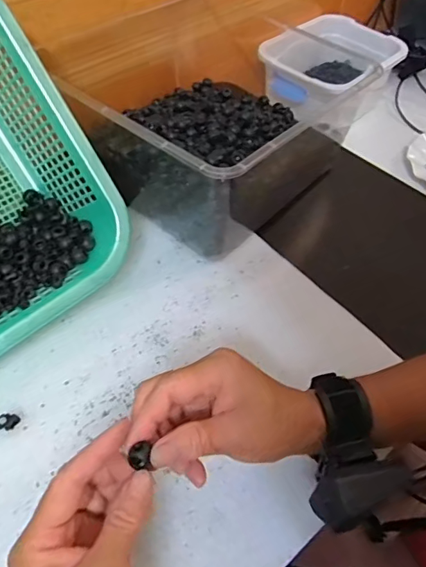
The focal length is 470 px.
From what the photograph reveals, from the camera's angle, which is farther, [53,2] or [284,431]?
[53,2]

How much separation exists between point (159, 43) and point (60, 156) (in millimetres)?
300

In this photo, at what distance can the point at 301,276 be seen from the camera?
19.64 inches

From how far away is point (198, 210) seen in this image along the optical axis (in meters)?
0.459

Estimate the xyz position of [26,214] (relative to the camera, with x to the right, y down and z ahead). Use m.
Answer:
(-0.191, -0.072, 0.499)

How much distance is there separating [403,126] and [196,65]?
430 mm

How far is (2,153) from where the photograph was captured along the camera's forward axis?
494 millimetres

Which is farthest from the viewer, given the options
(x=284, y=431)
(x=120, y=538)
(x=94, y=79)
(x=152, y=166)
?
(x=94, y=79)

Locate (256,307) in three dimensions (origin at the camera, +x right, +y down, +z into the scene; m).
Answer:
(0.044, 0.023, 0.479)

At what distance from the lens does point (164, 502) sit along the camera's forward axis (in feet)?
1.229

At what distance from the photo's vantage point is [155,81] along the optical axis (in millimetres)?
686

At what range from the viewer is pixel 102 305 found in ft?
1.581

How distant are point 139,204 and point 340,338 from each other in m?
0.267

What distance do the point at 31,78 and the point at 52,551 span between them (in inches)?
14.21

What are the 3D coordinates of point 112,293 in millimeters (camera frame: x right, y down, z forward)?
(-101, 9, 491)

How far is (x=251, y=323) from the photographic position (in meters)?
0.471

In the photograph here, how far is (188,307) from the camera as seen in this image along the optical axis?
482 millimetres

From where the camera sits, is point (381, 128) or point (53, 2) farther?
point (381, 128)

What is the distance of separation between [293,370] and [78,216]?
0.264 metres

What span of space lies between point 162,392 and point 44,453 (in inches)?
6.06

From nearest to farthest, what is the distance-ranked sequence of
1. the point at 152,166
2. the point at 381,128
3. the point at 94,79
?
the point at 152,166
the point at 94,79
the point at 381,128

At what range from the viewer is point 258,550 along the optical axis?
1.181ft

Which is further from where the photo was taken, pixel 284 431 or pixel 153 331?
pixel 153 331
